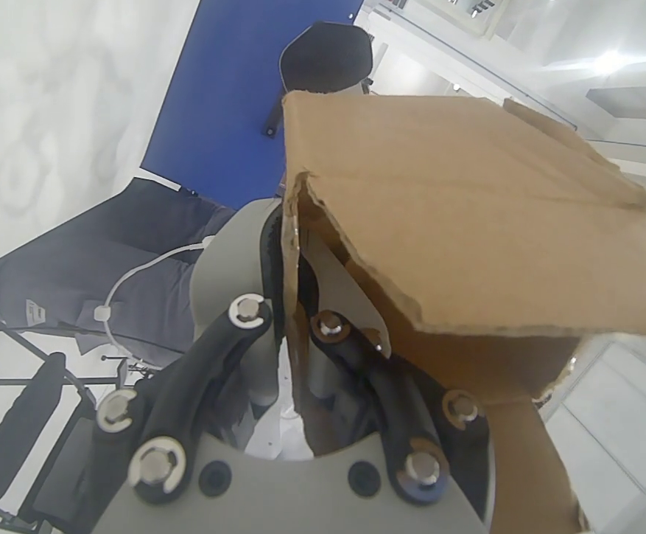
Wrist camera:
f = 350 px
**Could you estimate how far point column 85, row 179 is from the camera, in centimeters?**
31.4 centimeters.

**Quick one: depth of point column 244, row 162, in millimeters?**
559 millimeters.

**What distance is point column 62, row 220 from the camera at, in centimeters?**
30.6 centimeters.

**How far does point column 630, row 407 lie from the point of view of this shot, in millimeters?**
4566 millimeters.

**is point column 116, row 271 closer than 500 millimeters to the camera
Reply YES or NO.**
NO.

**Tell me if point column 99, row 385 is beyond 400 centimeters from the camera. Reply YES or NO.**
NO.

